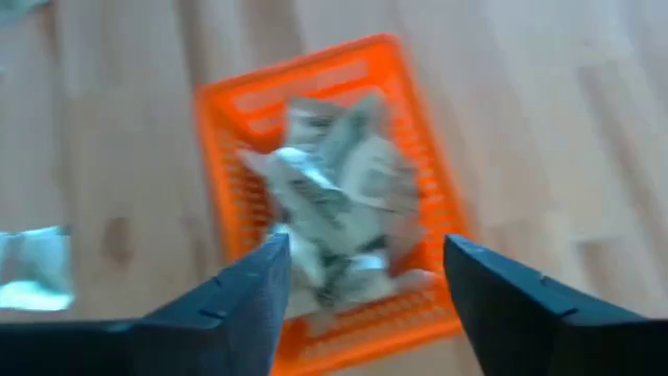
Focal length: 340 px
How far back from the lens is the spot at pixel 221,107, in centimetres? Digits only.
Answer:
19
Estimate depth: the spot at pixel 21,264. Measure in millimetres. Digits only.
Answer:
221
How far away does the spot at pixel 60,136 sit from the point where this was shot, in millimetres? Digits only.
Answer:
238
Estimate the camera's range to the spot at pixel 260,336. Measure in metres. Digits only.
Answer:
0.08
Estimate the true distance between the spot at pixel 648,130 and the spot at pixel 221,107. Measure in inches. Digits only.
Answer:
11
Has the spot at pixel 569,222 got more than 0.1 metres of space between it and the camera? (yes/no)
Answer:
Yes
